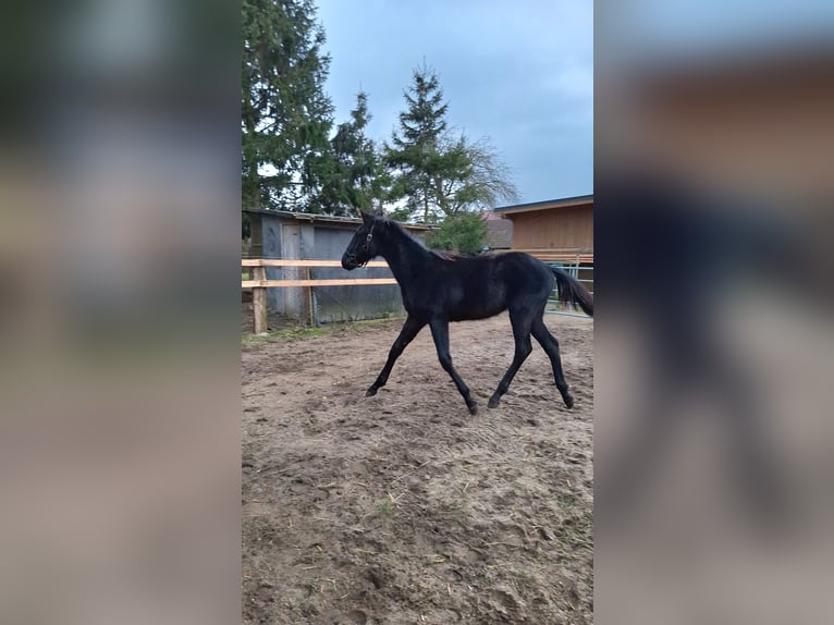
What does the black horse measure lengthwise?
A: 1.15 metres
B: 0.46 metres
C: 1.82 metres
D: 0.73 metres
C
distance from camera to the black horse?
A: 0.73 metres
B: 3.37 metres
C: 7.24 metres
D: 1.56 metres
B
